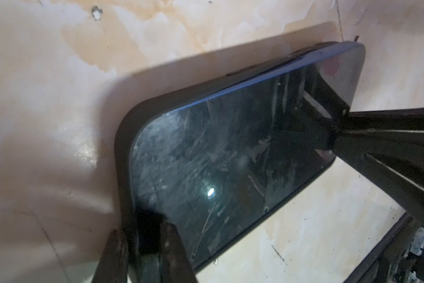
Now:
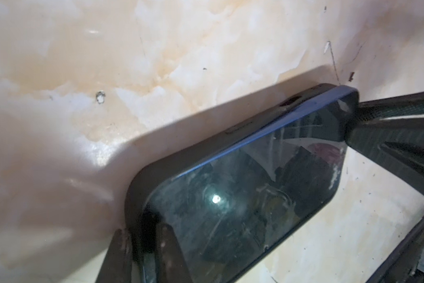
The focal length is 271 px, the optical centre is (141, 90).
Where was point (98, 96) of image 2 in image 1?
[94, 11]
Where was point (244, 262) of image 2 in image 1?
[246, 221]
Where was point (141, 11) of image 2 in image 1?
out of view
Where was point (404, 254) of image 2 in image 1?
[398, 237]
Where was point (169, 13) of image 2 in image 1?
out of view
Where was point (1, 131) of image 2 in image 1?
out of view
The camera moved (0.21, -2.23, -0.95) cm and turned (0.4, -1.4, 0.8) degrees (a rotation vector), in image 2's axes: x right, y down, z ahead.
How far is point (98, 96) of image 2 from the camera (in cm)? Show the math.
Same point in image 1: (94, 11)
Lens distortion: small, but non-square pixels can throw off triangulation
Depth ~ 8.8 cm
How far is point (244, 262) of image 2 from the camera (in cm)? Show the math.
Same point in image 1: (246, 221)
Lens distortion: small, but non-square pixels can throw off triangulation
Depth ~ 13.1 cm
